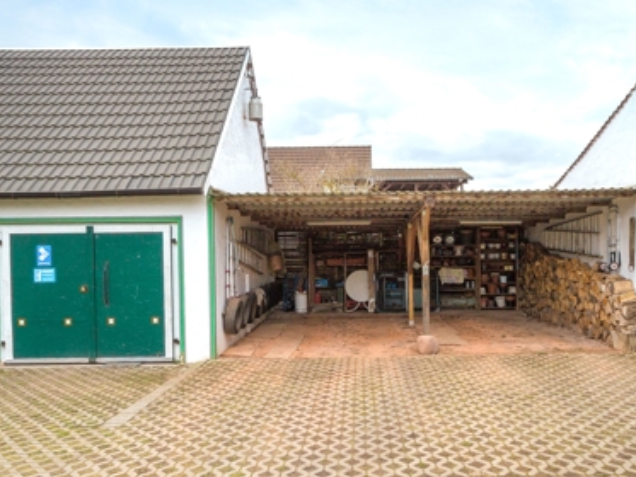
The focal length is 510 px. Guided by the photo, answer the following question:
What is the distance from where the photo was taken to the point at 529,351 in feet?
26.6

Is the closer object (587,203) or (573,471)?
(573,471)

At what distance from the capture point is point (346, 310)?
14.0 m

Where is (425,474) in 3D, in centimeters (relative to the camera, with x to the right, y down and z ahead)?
(83, 179, 390)

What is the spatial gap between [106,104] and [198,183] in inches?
133

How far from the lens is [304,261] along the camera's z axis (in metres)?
14.6

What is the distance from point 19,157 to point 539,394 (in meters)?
8.46

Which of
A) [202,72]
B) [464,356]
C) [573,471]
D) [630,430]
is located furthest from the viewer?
[202,72]

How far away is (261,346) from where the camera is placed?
9.21 meters

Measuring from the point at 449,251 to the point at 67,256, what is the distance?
940 centimetres

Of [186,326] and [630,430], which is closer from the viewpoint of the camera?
[630,430]

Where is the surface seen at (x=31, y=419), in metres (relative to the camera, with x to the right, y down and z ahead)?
(-2.93, 1.87, 5.71)

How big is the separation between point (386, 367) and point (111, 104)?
685 cm

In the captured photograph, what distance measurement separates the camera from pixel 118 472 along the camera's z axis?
168 inches

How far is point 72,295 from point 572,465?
720 cm

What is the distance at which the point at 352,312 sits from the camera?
13704 millimetres

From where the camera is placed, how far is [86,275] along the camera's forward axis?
8177 mm

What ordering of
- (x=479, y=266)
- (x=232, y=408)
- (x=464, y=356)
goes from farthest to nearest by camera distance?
(x=479, y=266) → (x=464, y=356) → (x=232, y=408)

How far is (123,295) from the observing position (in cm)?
814

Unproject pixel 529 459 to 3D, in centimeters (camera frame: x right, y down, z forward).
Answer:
(173, 179, 407)

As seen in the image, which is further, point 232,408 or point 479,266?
point 479,266

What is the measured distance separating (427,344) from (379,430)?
11.6ft

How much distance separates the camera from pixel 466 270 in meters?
13.9
